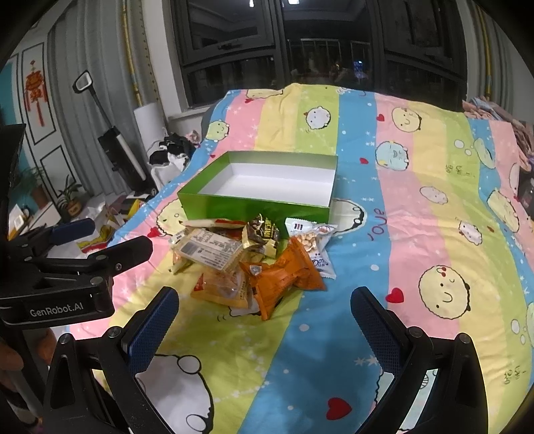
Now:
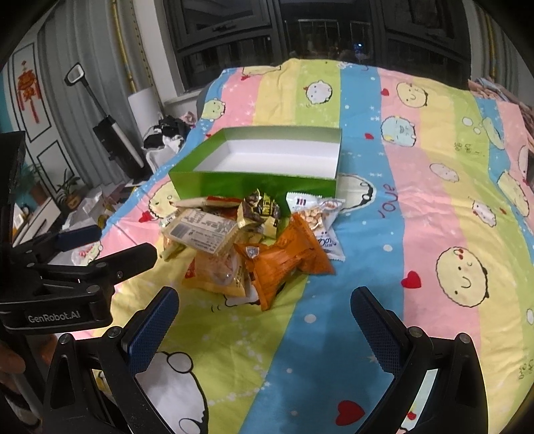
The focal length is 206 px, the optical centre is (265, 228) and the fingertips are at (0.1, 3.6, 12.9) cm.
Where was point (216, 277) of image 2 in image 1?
[222, 290]
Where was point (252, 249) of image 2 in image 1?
[255, 268]
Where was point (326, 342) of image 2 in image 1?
[318, 347]
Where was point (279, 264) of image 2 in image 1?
[279, 281]
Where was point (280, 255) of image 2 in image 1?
[280, 273]
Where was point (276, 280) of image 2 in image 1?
[276, 294]
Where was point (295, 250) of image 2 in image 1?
[292, 269]
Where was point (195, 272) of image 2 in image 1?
[203, 286]
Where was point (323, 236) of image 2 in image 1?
[316, 257]
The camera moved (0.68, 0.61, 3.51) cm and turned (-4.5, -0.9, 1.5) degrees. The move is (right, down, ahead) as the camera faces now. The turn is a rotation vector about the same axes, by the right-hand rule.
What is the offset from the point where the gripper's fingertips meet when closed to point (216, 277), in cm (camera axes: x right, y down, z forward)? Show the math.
In image 1: (222, 290)
Lens distortion: small
With the camera's turn undone = (222, 290) rotated by (4.5, 0.9, -1.5) degrees = (228, 274)
Disparity in x = 228 − 216 = 12 px
Pixels from centre = 228 − 265 = -37 px
Depth = (focal length × move right − pixels from centre × move ahead) / disparity = (206 × 0.68 − (-37) × 3.51) / 12 = (140.08 − (-129.87)) / 12 = 269.95 / 12 = 22.5 cm
Right of the camera ≈ -5.5 cm
Down from the camera ≈ 5.5 cm
Offset = (right, down, depth) − fingertips = (-5.5, 5.5, 22.5) − (0.1, 3.6, 12.9) = (-5.6, 1.9, 9.6) cm
Would the fingertips close on that exact spot? no
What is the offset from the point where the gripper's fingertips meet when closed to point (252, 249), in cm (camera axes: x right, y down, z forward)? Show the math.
In image 1: (255, 268)
Lens distortion: small
With the camera's turn undone = (255, 268) rotated by (4.5, 0.9, -1.5) degrees = (259, 252)
Disparity in x = 259 − 252 = 7 px, too small to triangulate
Depth ≈ 20.5 cm
Right of the camera = (x − centre x) × depth / focal length = (252 − 265) × 20.5 / 206 = -1.3 cm
Down from the camera = (y − centre y) × depth / focal length = (249 − 228) × 20.5 / 206 = 2.1 cm
Offset = (right, down, depth) − fingertips = (-1.3, 2.1, 20.5) − (0.1, 3.6, 12.9) = (-1.4, -1.5, 7.6) cm
Would the fingertips close on that exact spot? no
